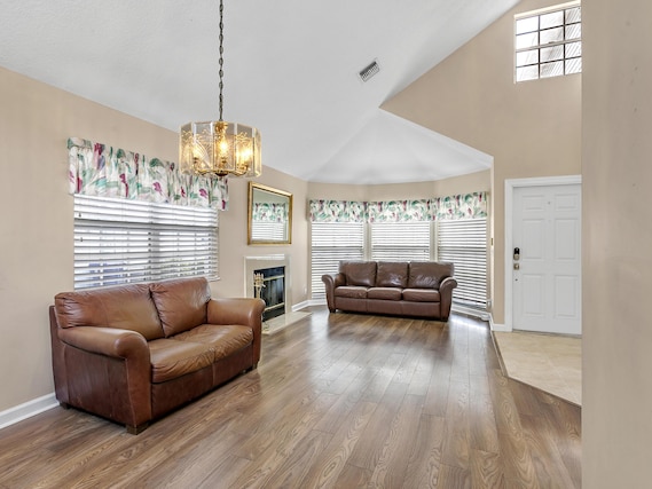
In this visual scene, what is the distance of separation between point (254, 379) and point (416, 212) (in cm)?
472

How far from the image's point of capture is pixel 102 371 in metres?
2.32

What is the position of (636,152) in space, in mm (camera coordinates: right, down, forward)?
(764, -226, 901)

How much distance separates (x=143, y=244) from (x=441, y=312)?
435cm

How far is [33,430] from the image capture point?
7.57 feet

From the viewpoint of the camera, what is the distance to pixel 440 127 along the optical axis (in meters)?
5.20

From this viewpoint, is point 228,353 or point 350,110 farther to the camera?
point 350,110

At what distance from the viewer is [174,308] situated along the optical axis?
10.7 feet

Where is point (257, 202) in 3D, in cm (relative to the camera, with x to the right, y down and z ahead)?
(-103, -63, 521)

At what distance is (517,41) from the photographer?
4.97m

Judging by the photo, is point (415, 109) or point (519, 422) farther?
point (415, 109)

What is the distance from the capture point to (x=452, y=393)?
9.73ft

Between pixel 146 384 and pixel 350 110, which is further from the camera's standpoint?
pixel 350 110

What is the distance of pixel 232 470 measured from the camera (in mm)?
1940

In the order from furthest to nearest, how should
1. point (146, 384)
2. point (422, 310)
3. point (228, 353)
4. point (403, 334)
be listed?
point (422, 310) > point (403, 334) > point (228, 353) > point (146, 384)

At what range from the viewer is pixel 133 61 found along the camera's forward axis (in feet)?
9.08

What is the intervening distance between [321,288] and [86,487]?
17.8 ft

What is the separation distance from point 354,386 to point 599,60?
8.93ft

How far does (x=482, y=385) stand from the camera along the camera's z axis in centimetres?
315

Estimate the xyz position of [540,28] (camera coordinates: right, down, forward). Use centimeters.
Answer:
(291, -296, 493)

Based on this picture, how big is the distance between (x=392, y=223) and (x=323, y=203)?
4.78 ft

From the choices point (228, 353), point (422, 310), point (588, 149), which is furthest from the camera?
point (422, 310)

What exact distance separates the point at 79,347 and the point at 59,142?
5.27 ft
